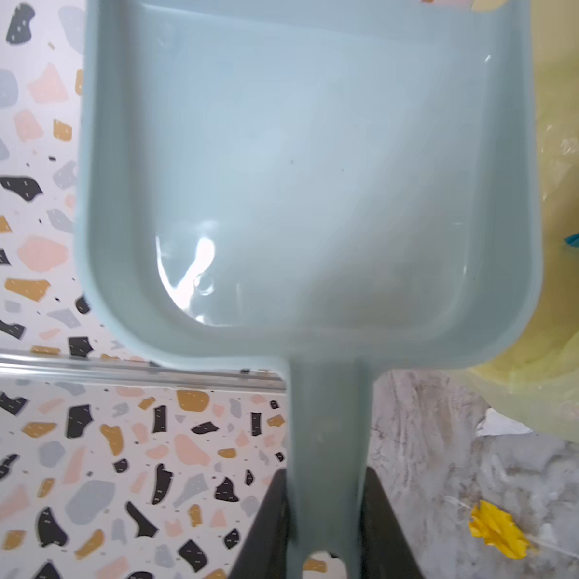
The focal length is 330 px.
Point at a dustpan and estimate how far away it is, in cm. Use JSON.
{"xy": [309, 210], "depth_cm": 10.3}
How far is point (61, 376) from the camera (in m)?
0.570
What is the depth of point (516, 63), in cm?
10.0
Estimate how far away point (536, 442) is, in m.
0.374
